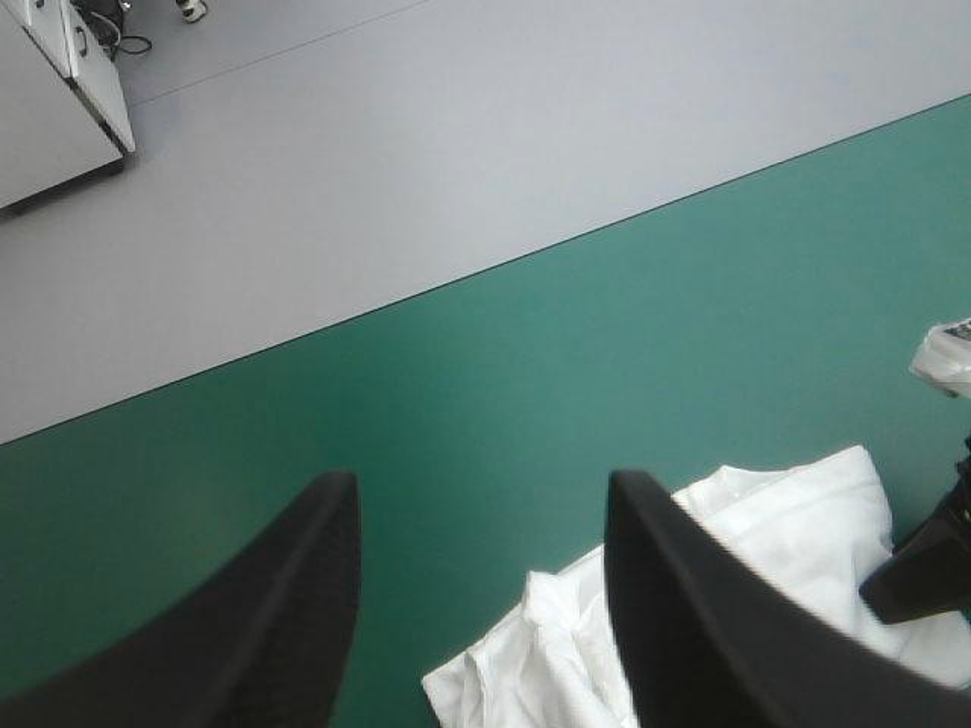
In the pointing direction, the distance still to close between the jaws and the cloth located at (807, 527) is 10.9 inches.
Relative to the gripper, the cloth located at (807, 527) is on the right.
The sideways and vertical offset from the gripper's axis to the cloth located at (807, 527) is 7.7 inches to the right and 7.8 inches down.
